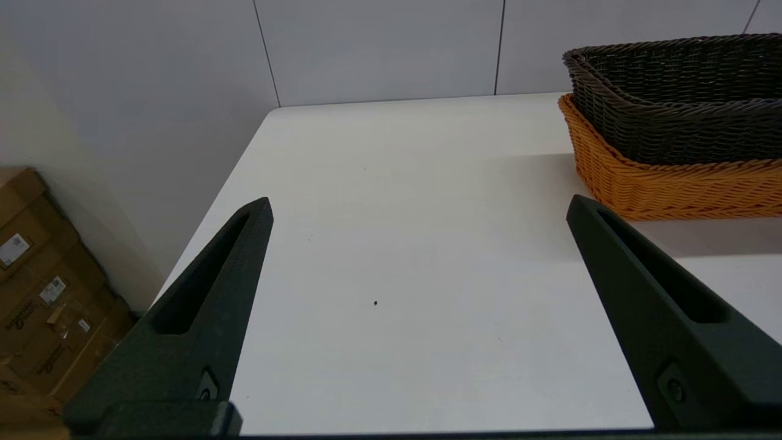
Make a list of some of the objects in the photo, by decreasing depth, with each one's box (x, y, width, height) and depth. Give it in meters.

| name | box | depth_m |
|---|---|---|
| brown cardboard box | [51, 298, 82, 105] | 1.033 |
| brown cardboard box | [0, 226, 105, 130] | 0.838 |
| brown cardboard box | [0, 290, 110, 105] | 0.836 |
| brown cardboard box | [0, 194, 65, 88] | 0.777 |
| brown cardboard box | [0, 167, 45, 60] | 0.756 |
| dark brown wicker basket | [563, 34, 219, 130] | 0.485 |
| orange wicker basket | [559, 94, 223, 126] | 0.385 |

